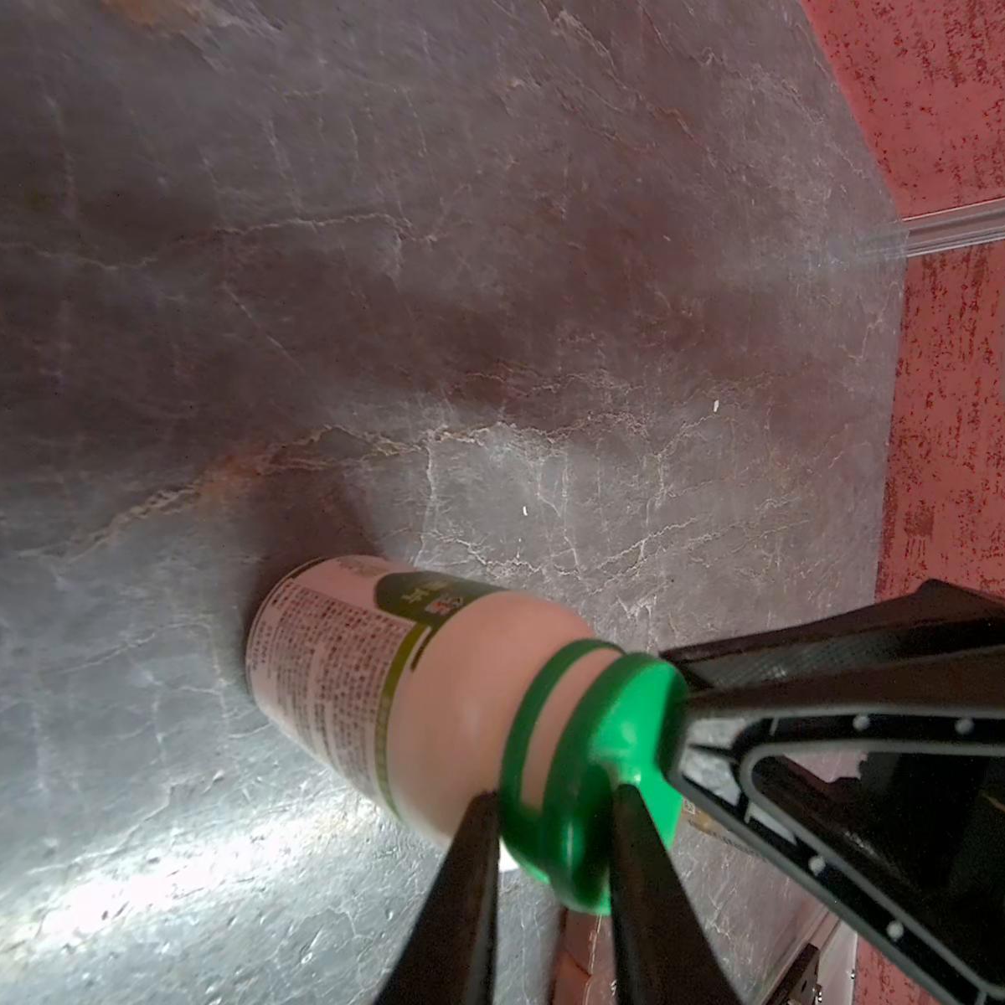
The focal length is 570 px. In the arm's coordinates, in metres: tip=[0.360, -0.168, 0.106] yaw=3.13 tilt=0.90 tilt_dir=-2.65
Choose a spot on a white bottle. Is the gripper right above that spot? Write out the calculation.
White bottle: at (445, 685)
Going straight down, the gripper lands at: (549, 826)
Gap right in the image ~ -0.004 m
Gap up in the image ~ 0.018 m
Image right, in the arm's axes = (cos(yaw), sin(yaw)) = (cos(3.13), sin(3.13)) = (-1.000, 0.012)
Image up, in the arm's axes = (-sin(yaw), cos(yaw)) = (-0.012, -1.000)
Move = gap right * image right + gap up * image up = -0.004 * (-1.000, 0.012) + 0.018 * (-0.012, -1.000) = (0.004, -0.018) m
New position = tip + move = (0.360, -0.168) + (0.004, -0.018) = (0.364, -0.186) m
Distance to move = sqrt(0.004**2 + (-0.018)**2) = 0.018 m
Lined up (within 0.02 m)? 0.018 < 0.02, so yes
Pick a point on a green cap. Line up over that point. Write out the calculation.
Green cap: at (619, 730)
Going straight down, the gripper lands at: (549, 826)
Gap right in the image ~ 0.008 m
Gap up in the image ~ 0.015 m
Image right, in the arm's axes = (cos(yaw), sin(yaw)) = (cos(3.13), sin(3.13)) = (-1.000, 0.012)
Image up, in the arm's axes = (-sin(yaw), cos(yaw)) = (-0.012, -1.000)
Move = gap right * image right + gap up * image up = 0.008 * (-1.000, 0.012) + 0.015 * (-0.012, -1.000) = (-0.008, -0.015) m
New position = tip + move = (0.360, -0.168) + (-0.008, -0.015) = (0.352, -0.183) m
Distance to move = sqrt((-0.008)**2 + (-0.015)**2) = 0.017 m
Lined up before moving (within 0.02 m)? 0.017 < 0.02, so yes
